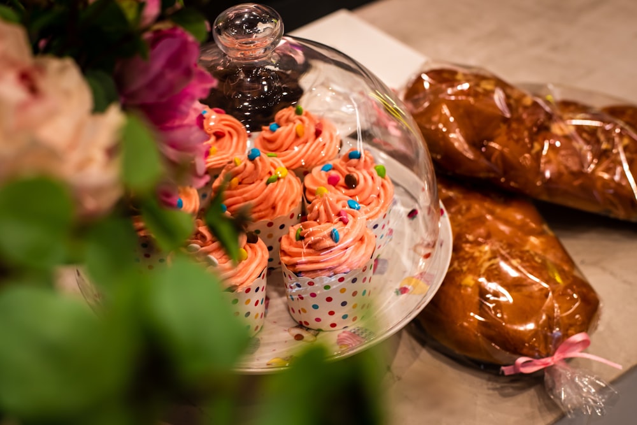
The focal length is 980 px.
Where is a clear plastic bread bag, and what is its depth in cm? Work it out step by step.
Position in the image: (514, 298)
Opposite edges: (441, 178), (585, 413)
Size in the image = √((585 − 441)² + (413 − 178)²) = 276 px
Physical size ≈ 20.2 cm
Depth = focal length × physical size ÷ size in the image = 980 × 20.2 ÷ 276 = 71.7 cm
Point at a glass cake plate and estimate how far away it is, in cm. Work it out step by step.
Position in the image: (386, 301)
Opposite edges: (241, 372), (448, 221)
Size in the image = √((448 − 241)² + (372 − 221)²) = 256 px
Physical size ≈ 18.7 cm
Depth = focal length × physical size ÷ size in the image = 980 × 18.7 ÷ 256 = 71.6 cm
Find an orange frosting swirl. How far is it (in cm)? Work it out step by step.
Position in the image: (326, 243)
Opposite edges: (281, 257), (367, 229)
Size in the image = √((367 − 281)² + (257 − 229)²) = 90 px
Physical size ≈ 6.4 cm
Depth = focal length × physical size ÷ size in the image = 980 × 6.4 ÷ 90 = 69.7 cm
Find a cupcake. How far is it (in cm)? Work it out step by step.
Position in the image: (329, 265)
Opposite edges: (325, 329), (331, 194)
Size in the image = √((331 − 325)² + (329 − 194)²) = 135 px
Physical size ≈ 9.7 cm
Depth = focal length × physical size ÷ size in the image = 980 × 9.7 ÷ 135 = 70.4 cm
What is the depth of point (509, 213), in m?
0.79
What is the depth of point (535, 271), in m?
0.73
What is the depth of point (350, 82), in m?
0.78
